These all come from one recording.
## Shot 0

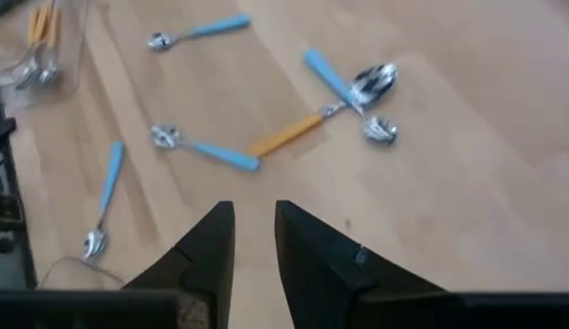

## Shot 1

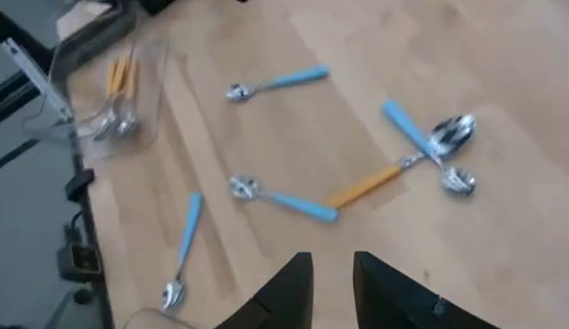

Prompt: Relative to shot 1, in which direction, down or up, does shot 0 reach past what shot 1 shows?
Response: Down

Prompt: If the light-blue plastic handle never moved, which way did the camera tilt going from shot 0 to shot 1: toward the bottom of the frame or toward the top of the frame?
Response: Toward the top of the frame

